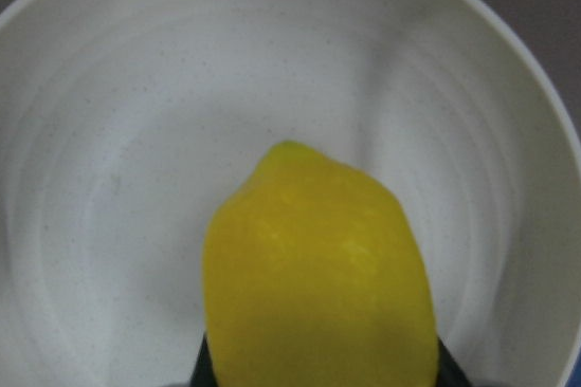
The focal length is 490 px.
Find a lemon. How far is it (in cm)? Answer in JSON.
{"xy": [321, 325], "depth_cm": 11.1}
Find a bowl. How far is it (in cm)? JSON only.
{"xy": [126, 92], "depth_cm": 15.4}
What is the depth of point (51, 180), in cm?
15.7
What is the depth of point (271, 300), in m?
0.112
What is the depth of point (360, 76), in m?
0.153
